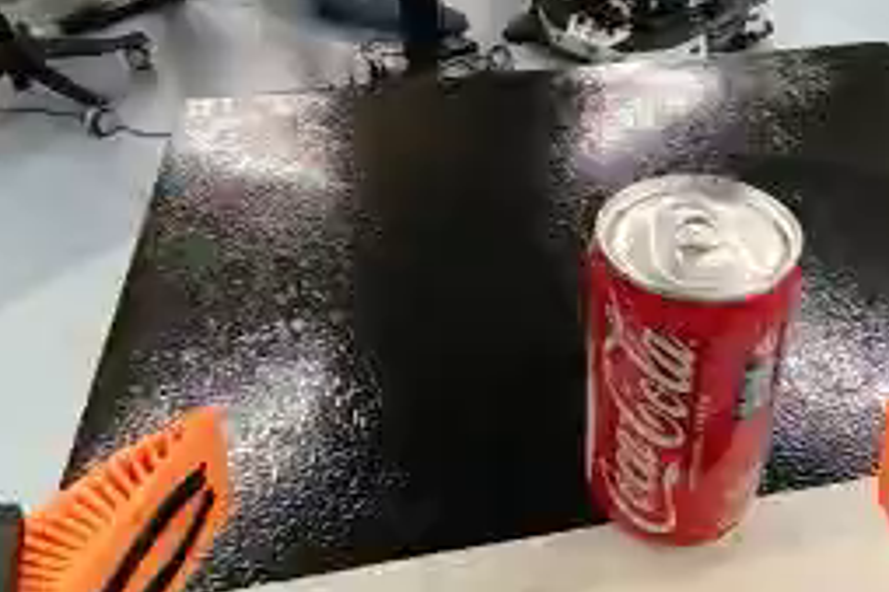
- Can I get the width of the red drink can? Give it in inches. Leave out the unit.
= 2.1
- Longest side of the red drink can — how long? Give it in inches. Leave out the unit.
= 4.4
